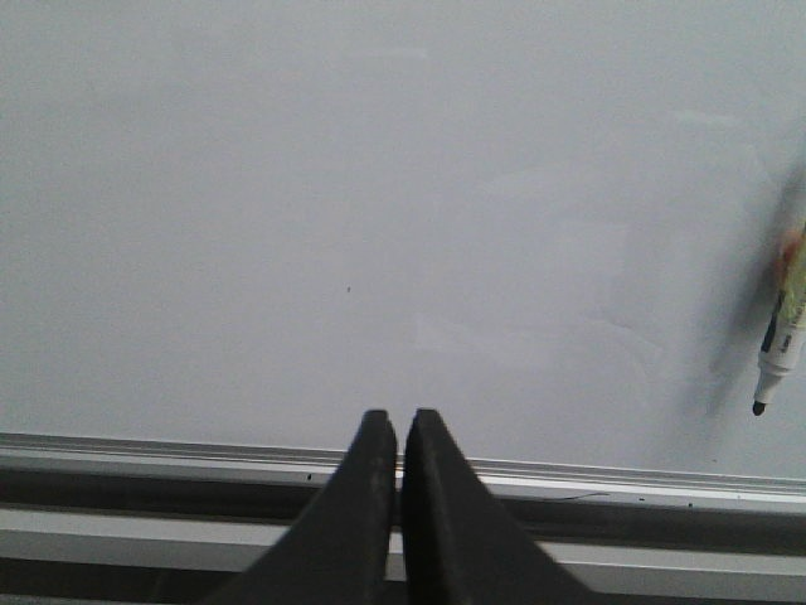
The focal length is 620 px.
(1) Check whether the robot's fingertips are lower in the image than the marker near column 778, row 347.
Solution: Yes.
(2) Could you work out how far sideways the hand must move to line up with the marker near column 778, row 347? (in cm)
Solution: Right: 16.1 cm.
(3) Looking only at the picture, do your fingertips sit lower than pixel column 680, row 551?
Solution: No.
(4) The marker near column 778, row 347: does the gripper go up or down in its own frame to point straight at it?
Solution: Down.
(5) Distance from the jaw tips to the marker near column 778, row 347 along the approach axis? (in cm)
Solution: 13.9 cm.
